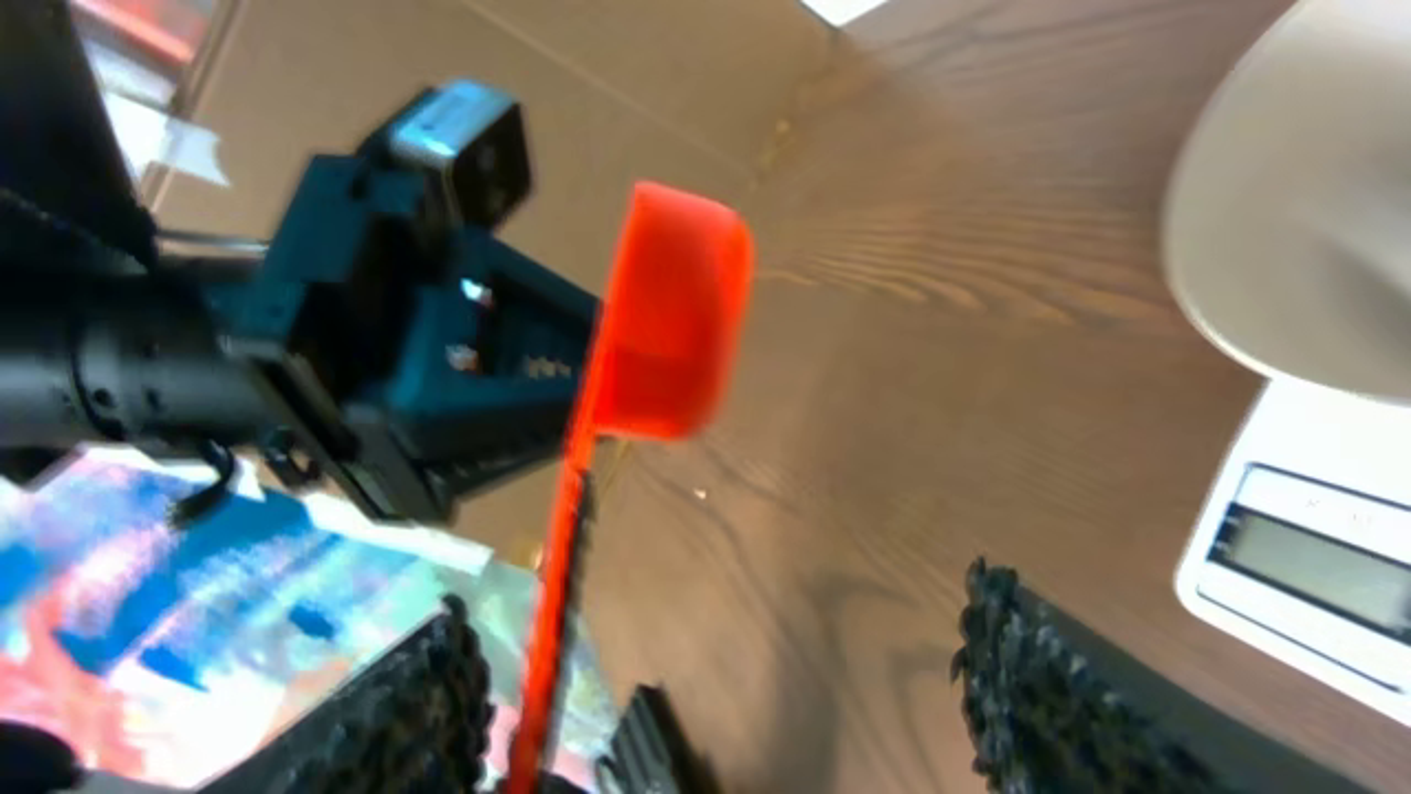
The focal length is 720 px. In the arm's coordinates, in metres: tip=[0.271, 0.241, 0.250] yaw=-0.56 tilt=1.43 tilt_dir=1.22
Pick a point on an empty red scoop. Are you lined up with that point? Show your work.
Empty red scoop: at (671, 309)
Where the gripper would land if lowered straight down: below the picture
Error right in the picture ~ 0.002 m
Error up in the picture ~ 0.077 m
Picture right, in the arm's axes = (cos(yaw), sin(yaw)) = (cos(-0.56), sin(-0.56)) = (0.847, -0.531)
Picture up, in the arm's axes = (-sin(yaw), cos(yaw)) = (0.531, 0.847)
Move = error right * picture right + error up * picture up = 0.002 * (0.847, -0.531) + 0.077 * (0.531, 0.847) = (0.043, 0.064) m
Target = tip + move = (0.271, 0.241) + (0.043, 0.064) = (0.314, 0.305) m
Length of the move = sqrt(0.043**2 + 0.064**2) = 0.077 m
Lined up (within 0.02 m)? 0.077 >= 0.02, so no
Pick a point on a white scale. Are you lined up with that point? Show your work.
White scale: at (1312, 550)
Where the gripper would land if lowered straight down: below the picture
Error right in the picture ~ 0.032 m
Error up in the picture ~ 0.106 m
Picture right, in the arm's axes = (cos(yaw), sin(yaw)) = (cos(-0.56), sin(-0.56)) = (0.847, -0.531)
Picture up, in the arm's axes = (-sin(yaw), cos(yaw)) = (0.531, 0.847)
Move = error right * picture right + error up * picture up = 0.032 * (0.847, -0.531) + 0.106 * (0.531, 0.847) = (0.083, 0.073) m
Target = tip + move = (0.271, 0.241) + (0.083, 0.073) = (0.354, 0.314) m
Length of the move = sqrt(0.083**2 + 0.073**2) = 0.111 m
Lined up (within 0.02 m)? 0.111 >= 0.02, so no
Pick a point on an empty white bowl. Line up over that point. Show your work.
Empty white bowl: at (1301, 199)
Where the gripper would land if lowered straight down: below the picture
Error right in the picture ~ 0.108 m
Error up in the picture ~ 0.188 m
Picture right, in the arm's axes = (cos(yaw), sin(yaw)) = (cos(-0.56), sin(-0.56)) = (0.847, -0.531)
Picture up, in the arm's axes = (-sin(yaw), cos(yaw)) = (0.531, 0.847)
Move = error right * picture right + error up * picture up = 0.108 * (0.847, -0.531) + 0.188 * (0.531, 0.847) = (0.191, 0.102) m
Target = tip + move = (0.271, 0.241) + (0.191, 0.102) = (0.462, 0.343) m
Length of the move = sqrt(0.191**2 + 0.102**2) = 0.217 m
Already lined up (within 0.02 m)? 0.217 >= 0.02, so no
